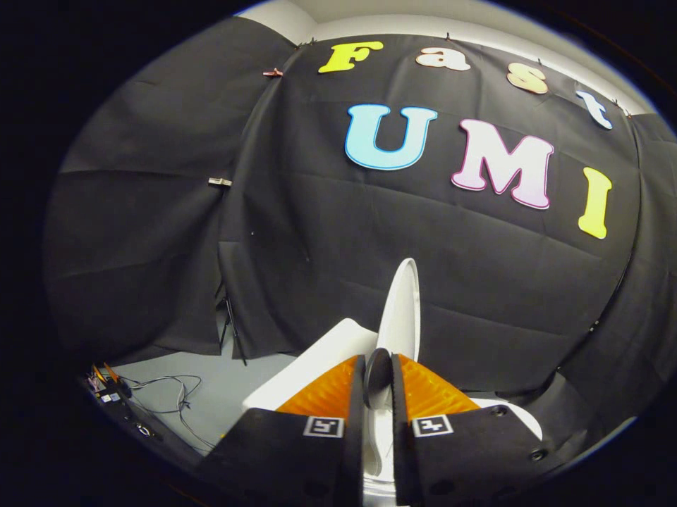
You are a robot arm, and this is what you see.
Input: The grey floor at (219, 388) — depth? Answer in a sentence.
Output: The distance from the camera to the grey floor at (219, 388) is 95.8 cm.
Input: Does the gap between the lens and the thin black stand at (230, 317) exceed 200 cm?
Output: No
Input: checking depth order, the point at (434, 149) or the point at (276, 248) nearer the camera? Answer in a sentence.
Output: In the depth comparison of the point at (434, 149) and the point at (276, 248), the closer one is the point at (434, 149).
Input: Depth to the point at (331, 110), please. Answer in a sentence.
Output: From where the picture was taken, the point at (331, 110) is about 79.5 cm away.
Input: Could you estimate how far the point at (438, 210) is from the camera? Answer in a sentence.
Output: The point at (438, 210) has a depth from the camera of 66.8 cm.
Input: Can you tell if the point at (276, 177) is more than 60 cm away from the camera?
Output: Yes
